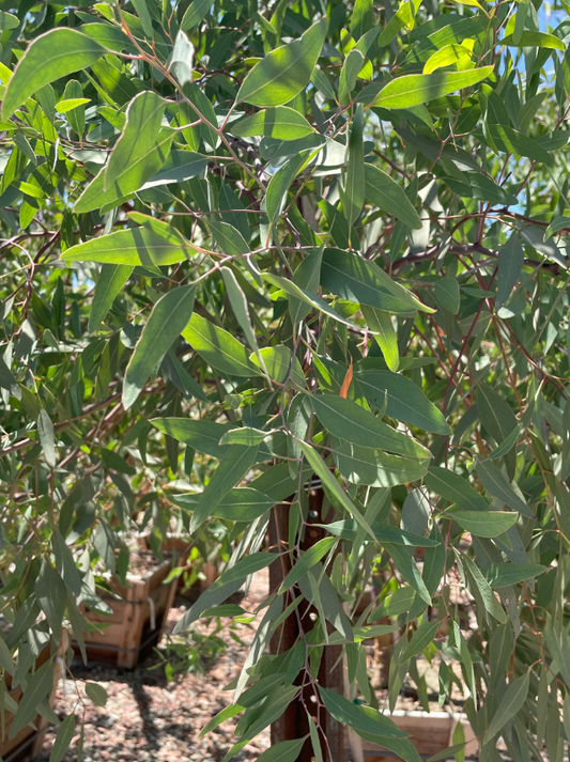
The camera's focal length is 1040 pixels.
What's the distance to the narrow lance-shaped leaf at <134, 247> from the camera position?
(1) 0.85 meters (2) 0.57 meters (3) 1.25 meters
1
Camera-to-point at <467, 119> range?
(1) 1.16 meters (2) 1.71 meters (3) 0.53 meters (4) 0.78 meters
1
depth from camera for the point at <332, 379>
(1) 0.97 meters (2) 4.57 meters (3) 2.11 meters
1
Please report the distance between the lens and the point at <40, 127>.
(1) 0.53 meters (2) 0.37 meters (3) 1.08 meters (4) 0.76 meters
3
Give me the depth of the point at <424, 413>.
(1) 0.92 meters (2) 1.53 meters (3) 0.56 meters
1
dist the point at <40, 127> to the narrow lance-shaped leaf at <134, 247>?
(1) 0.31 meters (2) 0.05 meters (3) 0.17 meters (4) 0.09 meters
1
